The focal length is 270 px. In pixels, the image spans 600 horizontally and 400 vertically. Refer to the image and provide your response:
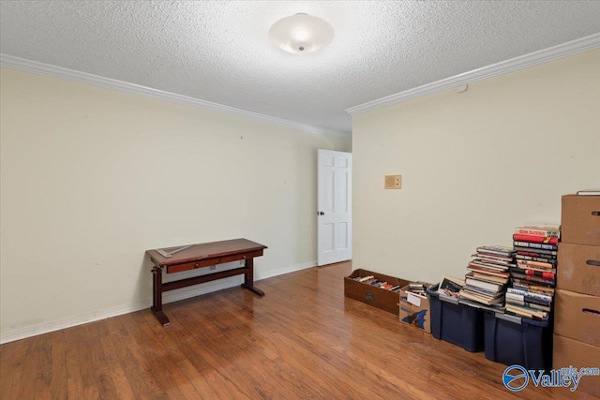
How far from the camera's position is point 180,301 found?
130 inches

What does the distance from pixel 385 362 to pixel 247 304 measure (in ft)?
5.56

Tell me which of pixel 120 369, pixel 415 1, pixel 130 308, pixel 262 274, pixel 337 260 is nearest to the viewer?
pixel 415 1

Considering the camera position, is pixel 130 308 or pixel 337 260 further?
pixel 337 260

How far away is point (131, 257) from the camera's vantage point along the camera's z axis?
9.87ft

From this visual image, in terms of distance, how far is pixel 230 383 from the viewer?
6.15ft

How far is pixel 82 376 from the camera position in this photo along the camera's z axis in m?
1.95

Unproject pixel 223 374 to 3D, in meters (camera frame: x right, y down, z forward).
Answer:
(-0.55, 1.26, 1.97)

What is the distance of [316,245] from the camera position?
487 centimetres

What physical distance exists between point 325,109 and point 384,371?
10.1 ft

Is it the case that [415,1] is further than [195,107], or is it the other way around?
[195,107]

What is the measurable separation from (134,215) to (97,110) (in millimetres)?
1144

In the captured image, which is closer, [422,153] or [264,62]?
[264,62]

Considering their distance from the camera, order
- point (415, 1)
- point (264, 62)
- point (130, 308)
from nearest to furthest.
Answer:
point (415, 1) < point (264, 62) < point (130, 308)

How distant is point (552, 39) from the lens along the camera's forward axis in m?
2.06

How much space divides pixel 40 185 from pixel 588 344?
444cm

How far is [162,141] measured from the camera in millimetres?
3205

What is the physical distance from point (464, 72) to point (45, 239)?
14.0 feet

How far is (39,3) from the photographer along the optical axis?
5.51ft

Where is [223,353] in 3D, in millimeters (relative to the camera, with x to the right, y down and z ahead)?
(-623, 1253, 2223)

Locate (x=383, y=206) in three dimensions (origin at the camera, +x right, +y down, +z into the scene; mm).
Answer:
(1062, 83, 3451)

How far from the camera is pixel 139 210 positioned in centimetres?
305

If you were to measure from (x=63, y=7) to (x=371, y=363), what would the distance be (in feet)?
10.6
